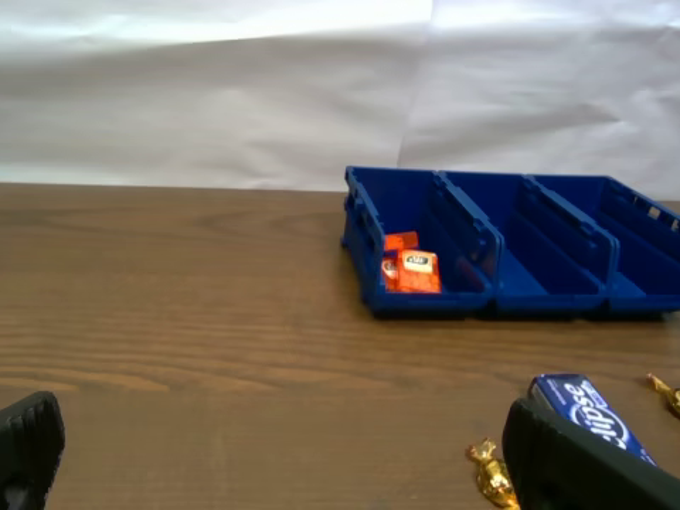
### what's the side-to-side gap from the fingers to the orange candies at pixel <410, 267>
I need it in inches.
Maybe 4.0 inches right.

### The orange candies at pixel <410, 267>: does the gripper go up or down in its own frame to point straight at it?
The gripper should go down.

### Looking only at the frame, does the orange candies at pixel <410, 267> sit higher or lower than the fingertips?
The orange candies at pixel <410, 267> is higher in the frame.

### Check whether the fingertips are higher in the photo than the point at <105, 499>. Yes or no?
Yes.

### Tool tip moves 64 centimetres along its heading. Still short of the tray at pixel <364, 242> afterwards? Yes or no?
no

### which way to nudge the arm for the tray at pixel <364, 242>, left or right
From what I can see, right.

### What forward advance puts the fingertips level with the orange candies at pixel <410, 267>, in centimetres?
Estimated 30.0 centimetres.

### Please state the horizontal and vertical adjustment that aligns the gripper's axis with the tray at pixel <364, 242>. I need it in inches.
Move the gripper 2.4 inches right and 4.0 inches down.

